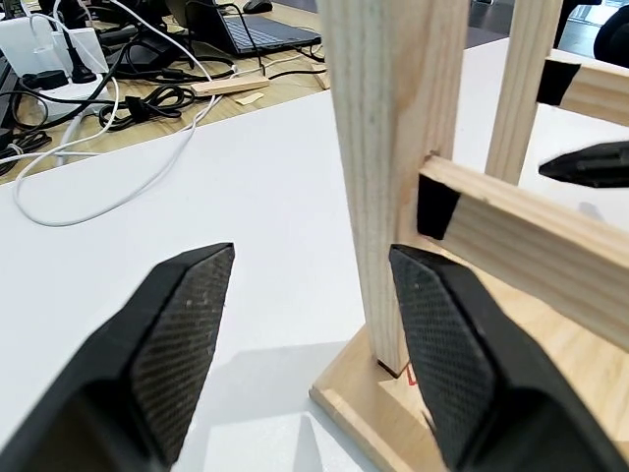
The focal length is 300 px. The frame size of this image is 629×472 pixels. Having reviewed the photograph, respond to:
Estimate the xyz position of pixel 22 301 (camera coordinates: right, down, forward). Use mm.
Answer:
(-207, 42, 211)

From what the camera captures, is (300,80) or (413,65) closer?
(413,65)

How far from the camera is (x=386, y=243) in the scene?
0.344 feet

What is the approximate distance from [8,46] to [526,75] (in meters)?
0.662

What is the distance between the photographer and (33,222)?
26.5cm

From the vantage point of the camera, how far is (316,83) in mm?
531

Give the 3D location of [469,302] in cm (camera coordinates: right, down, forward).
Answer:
(3.3, 1.2, 6.2)

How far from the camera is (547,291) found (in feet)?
0.269

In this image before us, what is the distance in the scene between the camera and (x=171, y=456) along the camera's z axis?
0.065 meters

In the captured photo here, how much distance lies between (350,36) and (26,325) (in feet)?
0.853

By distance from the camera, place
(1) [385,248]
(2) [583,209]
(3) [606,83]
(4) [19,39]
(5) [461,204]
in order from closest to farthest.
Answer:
(5) [461,204], (1) [385,248], (3) [606,83], (2) [583,209], (4) [19,39]

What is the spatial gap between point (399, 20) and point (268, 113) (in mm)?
397

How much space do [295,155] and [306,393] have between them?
260 mm

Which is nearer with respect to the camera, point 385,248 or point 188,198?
point 385,248

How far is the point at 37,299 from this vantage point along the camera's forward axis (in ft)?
0.698

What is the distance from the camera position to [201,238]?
0.841ft

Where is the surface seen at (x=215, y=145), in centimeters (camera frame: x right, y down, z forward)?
(-11.8, -12.0, 36.3)

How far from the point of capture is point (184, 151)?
1.151 ft

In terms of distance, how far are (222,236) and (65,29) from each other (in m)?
0.442

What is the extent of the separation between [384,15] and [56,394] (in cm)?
9.3

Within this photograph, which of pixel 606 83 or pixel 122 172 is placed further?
pixel 122 172

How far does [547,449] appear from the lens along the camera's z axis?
4.7 cm

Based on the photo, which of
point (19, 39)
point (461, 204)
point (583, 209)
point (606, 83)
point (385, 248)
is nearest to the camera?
point (461, 204)
